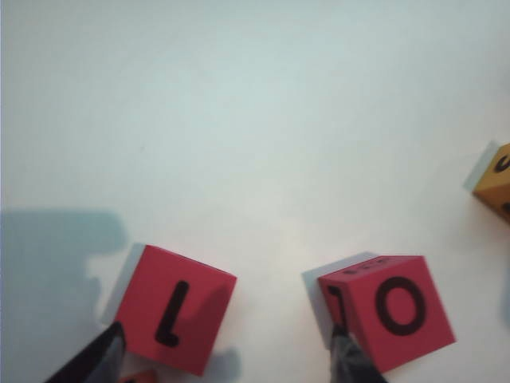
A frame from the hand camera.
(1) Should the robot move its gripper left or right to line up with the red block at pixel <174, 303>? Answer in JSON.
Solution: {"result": "left"}
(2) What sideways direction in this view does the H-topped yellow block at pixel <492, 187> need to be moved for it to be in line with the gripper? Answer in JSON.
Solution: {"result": "left"}
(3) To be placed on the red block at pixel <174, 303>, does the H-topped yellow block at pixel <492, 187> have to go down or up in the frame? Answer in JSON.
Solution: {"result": "down"}
